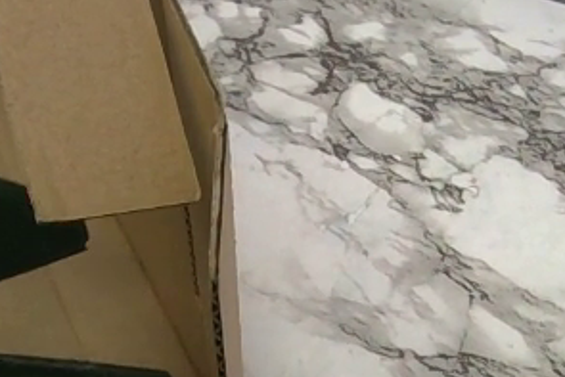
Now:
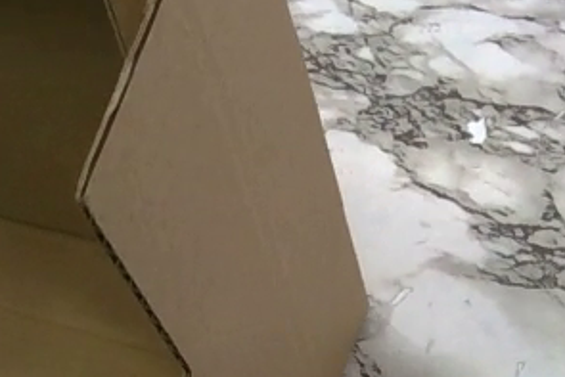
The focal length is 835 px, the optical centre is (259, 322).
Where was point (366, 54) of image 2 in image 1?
[518, 91]
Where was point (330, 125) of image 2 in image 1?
[493, 151]
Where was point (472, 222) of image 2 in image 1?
out of view
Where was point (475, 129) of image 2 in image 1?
out of view
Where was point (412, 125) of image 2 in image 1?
out of view
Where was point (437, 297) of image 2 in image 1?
out of view
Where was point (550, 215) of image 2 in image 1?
out of view
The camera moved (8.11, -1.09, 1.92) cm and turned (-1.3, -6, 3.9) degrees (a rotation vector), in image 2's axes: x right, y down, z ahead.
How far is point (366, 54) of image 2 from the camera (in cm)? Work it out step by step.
Same point in image 1: (518, 91)
Lens distortion: small
Without the rotation = (518, 91) rotated by (1.3, 6, -3.9) degrees = (602, 40)
Parallax in x = 602 - 366 = 236 px
Pixels from centre = 602 - 259 = 343 px
Depth = (focal length × move right - pixels from centre × move ahead) / parallax = (835 × 8.11 - 343 × 1.92) / 236 = (6771.85 - 658.56) / 236 = 6113.29 / 236 = 25.9 cm
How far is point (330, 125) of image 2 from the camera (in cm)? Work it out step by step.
Same point in image 1: (493, 151)
Lens distortion: small
Without the rotation = (493, 151) rotated by (1.3, 6, -3.9) degrees = (578, 105)
Parallax in x = 578 - 330 = 248 px
Pixels from centre = 578 - 259 = 319 px
Depth = (focal length × move right - pixels from centre × move ahead) / parallax = (835 × 8.11 - 319 × 1.92) / 248 = (6771.85 - 612.48) / 248 = 6159.37 / 248 = 24.8 cm
